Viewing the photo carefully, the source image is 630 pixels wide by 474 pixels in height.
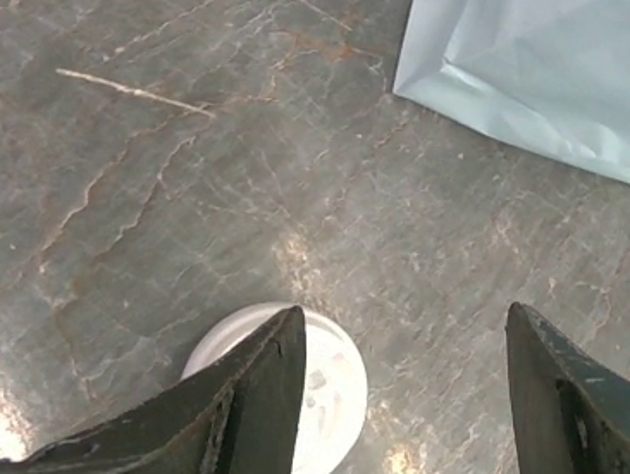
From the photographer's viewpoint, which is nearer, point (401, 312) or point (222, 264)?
point (222, 264)

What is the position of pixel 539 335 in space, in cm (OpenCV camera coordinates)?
(4.0, 1.8, 11.6)

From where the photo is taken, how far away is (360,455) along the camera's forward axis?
1.143ft

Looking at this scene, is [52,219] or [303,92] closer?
[52,219]

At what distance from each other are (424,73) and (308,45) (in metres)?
0.062

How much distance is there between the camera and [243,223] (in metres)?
0.337

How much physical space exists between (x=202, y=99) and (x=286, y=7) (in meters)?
0.067

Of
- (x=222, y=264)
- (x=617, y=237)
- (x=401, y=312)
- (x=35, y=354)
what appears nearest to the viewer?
(x=35, y=354)

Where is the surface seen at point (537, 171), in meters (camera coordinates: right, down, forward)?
(0.135, -0.040, 0.397)

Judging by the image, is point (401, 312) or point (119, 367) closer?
point (119, 367)

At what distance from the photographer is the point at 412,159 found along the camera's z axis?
1.210 ft

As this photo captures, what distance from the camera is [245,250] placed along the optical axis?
336mm

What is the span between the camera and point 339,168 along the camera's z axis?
0.355 m

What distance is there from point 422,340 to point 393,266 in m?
0.044

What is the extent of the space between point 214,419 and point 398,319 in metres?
0.279

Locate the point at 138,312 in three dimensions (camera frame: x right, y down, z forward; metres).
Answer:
(-0.078, 0.034, 0.319)

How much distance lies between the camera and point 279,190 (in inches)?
13.53

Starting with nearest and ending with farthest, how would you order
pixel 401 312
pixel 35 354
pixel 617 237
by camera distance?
pixel 35 354
pixel 401 312
pixel 617 237

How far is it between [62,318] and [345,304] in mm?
131

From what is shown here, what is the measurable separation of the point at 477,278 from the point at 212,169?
15.8 cm

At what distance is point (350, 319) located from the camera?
1.153 ft

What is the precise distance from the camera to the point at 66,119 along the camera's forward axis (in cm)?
31.4

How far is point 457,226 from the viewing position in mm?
375
